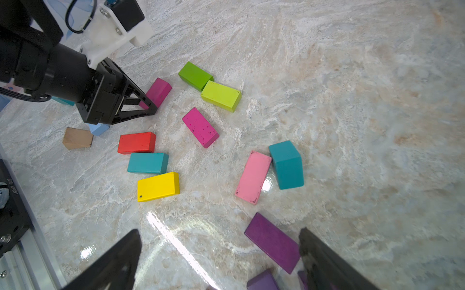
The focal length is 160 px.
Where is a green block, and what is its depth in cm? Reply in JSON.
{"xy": [192, 75], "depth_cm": 28.2}
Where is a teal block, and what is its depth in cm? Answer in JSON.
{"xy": [286, 156], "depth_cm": 19.8}
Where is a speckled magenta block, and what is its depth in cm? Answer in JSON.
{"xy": [196, 122], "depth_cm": 25.3}
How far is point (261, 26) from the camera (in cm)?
30.0
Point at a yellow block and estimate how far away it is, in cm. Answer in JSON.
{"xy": [158, 186], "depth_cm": 23.6}
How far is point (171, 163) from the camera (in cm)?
25.9
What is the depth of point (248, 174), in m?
0.212
